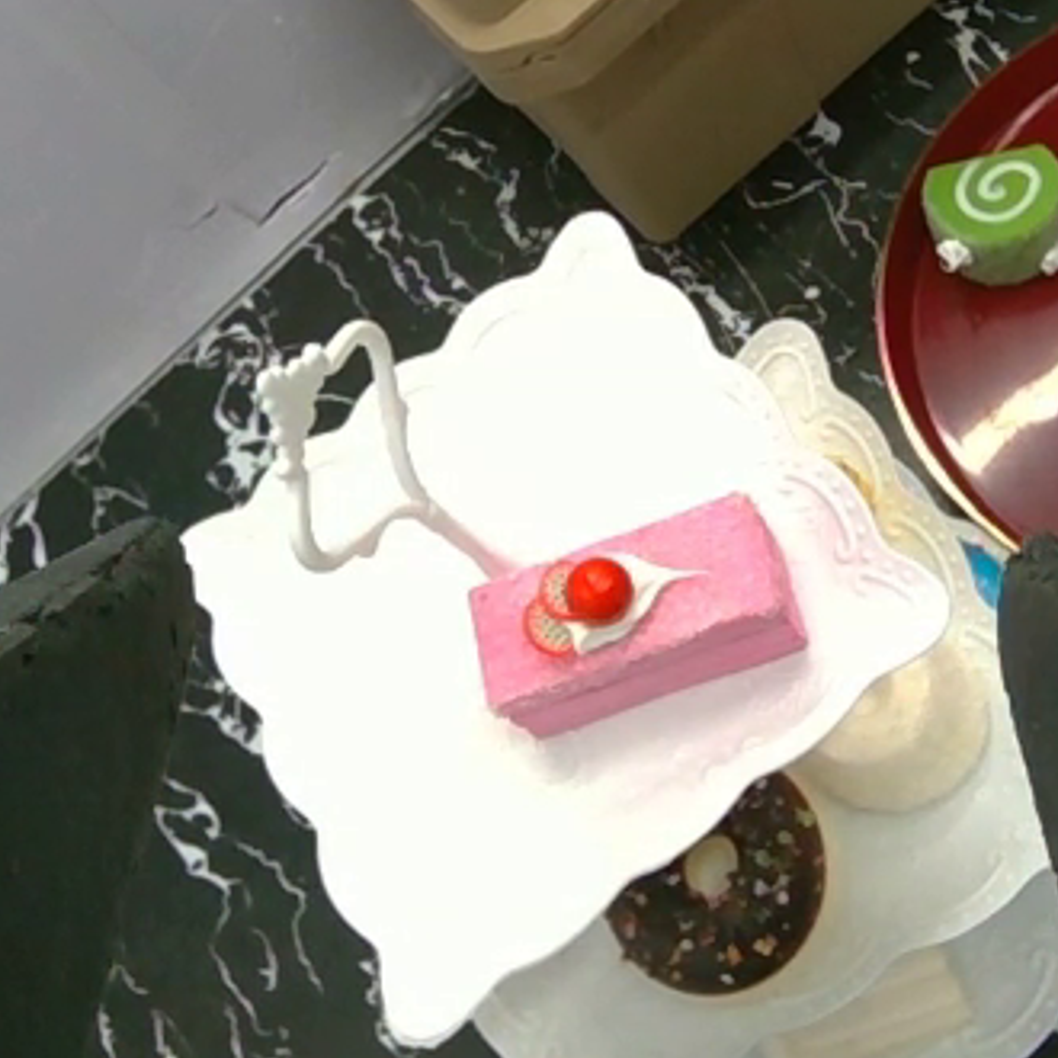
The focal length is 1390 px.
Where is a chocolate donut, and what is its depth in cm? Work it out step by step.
Location: (710, 928)
Edge pixels: (648, 974), (819, 834)
Size in pixels = √((819 − 648)² + (974 − 834)²) = 221 px
Real size ≈ 6.0 cm
Distance from the camera = focal length × real size ÷ size in pixels = 1390 × 6.0 ÷ 221 = 37.7 cm
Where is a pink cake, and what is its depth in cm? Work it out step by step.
Location: (623, 623)
Edge pixels: (485, 671), (785, 566)
Size in pixels = √((785 − 485)² + (671 − 566)²) = 318 px
Real size ≈ 6.6 cm
Distance from the camera = focal length × real size ÷ size in pixels = 1390 × 6.6 ÷ 318 = 28.8 cm
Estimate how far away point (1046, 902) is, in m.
0.484
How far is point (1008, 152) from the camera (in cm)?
59.0
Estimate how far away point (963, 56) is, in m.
0.669
